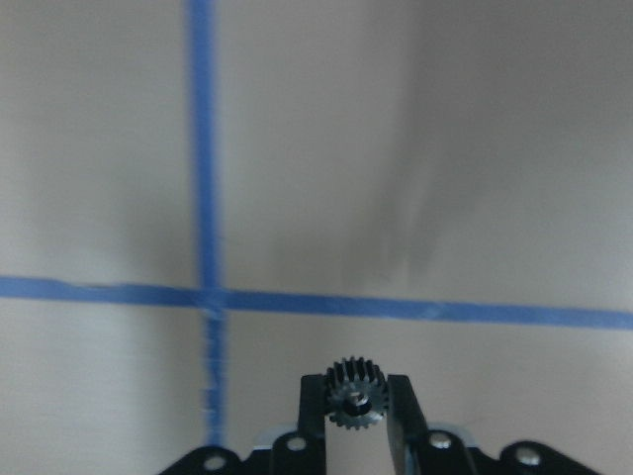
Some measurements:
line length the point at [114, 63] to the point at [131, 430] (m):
0.171
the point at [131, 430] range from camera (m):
0.226
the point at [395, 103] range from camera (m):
0.193
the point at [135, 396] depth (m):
0.221
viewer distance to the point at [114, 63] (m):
0.180
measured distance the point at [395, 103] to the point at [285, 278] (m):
0.091
